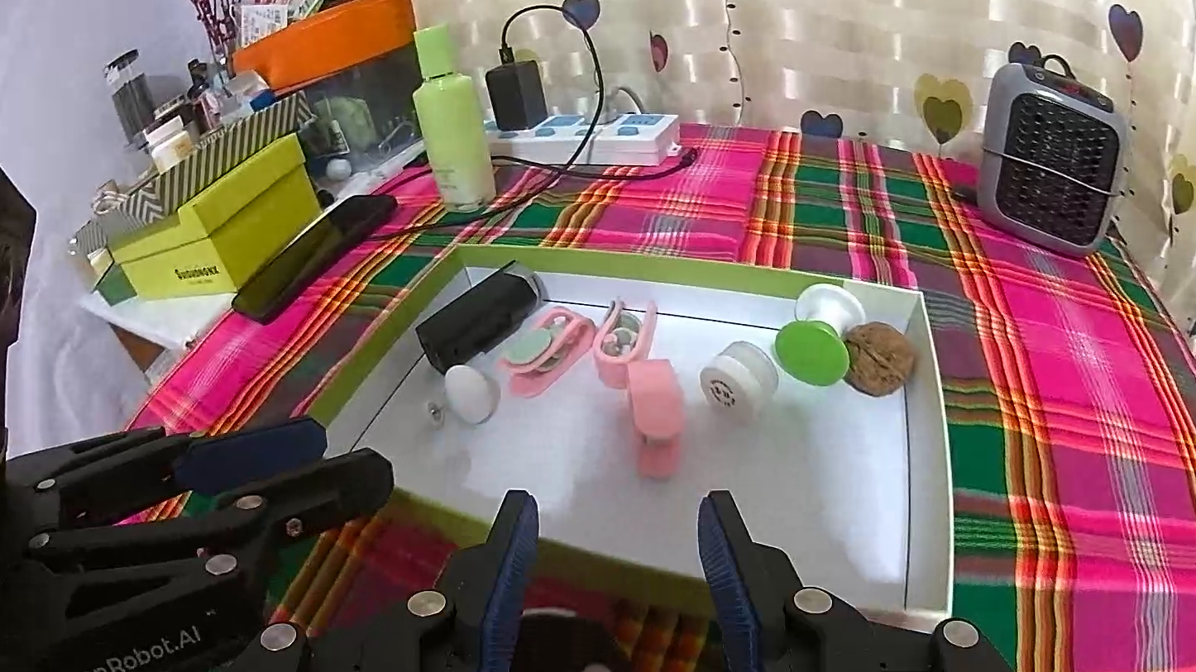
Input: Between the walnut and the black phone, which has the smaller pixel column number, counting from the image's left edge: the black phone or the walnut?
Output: The black phone.
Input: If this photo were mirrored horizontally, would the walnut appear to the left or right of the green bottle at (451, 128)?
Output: Left.
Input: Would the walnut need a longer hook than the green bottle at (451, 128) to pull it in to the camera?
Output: No.
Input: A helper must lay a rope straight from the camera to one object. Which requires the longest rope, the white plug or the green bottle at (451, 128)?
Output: The green bottle.
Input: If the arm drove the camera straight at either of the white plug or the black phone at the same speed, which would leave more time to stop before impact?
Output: The black phone.
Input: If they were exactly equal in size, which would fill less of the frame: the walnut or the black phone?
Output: The black phone.
